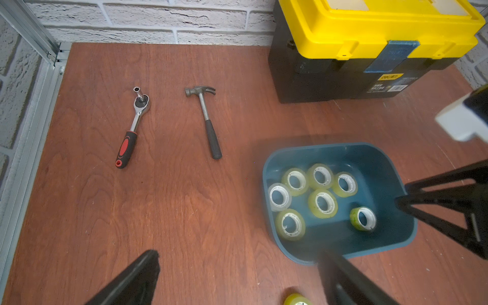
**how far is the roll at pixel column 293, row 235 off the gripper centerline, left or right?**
That's 9.2 cm right.

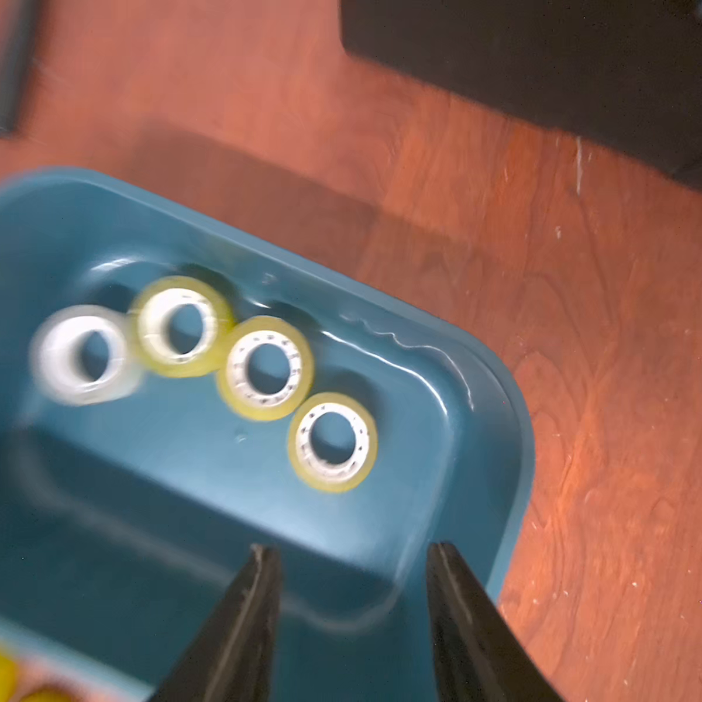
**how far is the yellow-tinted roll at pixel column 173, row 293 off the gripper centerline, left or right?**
That's 9.6 cm left.

